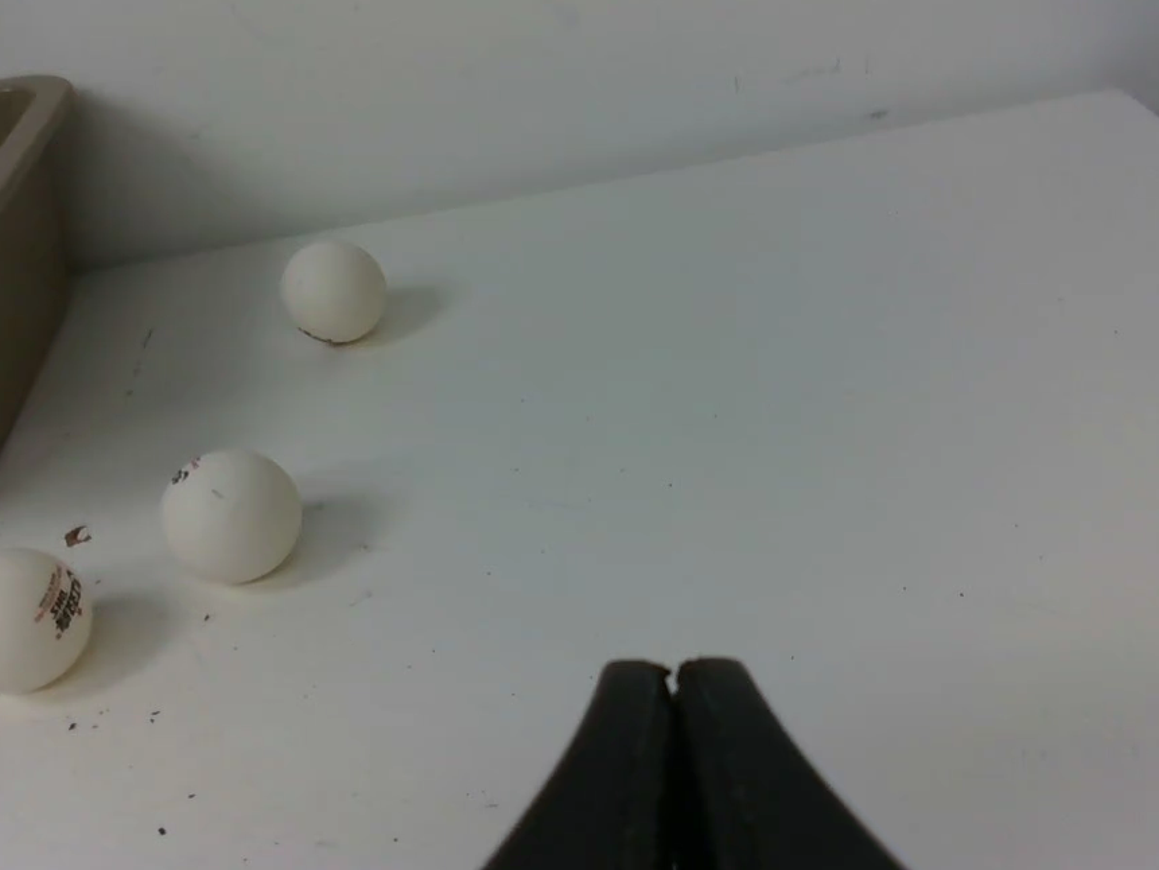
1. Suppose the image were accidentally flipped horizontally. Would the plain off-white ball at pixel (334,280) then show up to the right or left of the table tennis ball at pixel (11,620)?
Left.
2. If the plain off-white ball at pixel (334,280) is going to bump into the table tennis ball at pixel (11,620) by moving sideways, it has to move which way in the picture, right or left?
Left.
